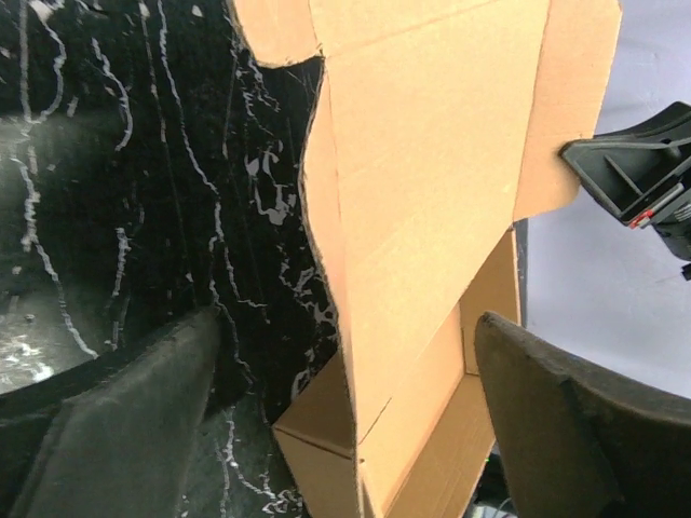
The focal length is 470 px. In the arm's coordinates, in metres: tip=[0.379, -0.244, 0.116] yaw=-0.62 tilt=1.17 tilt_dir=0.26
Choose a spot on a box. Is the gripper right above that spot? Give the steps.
Box: at (460, 89)
Going straight down, the gripper lands at: (160, 292)
Gap right in the picture ≈ 0.089 m
Gap up in the picture ≈ 0.092 m
Picture right, in the arm's axes = (cos(yaw), sin(yaw)) = (cos(-0.62), sin(-0.62)) = (0.814, -0.581)
Picture up, in the arm's axes = (-sin(yaw), cos(yaw)) = (0.581, 0.814)
Move = gap right × picture right + gap up × picture up = 0.089 × (0.814, -0.581) + 0.092 × (0.581, 0.814) = (0.126, 0.023) m
Goal = tip + move = (0.379, -0.244) + (0.126, 0.023) = (0.505, -0.221) m
Length of the move = √(0.126² + 0.023²) = 0.128 m
Lined up (within 0.02 m)? 0.128 ≥ 0.02, so no
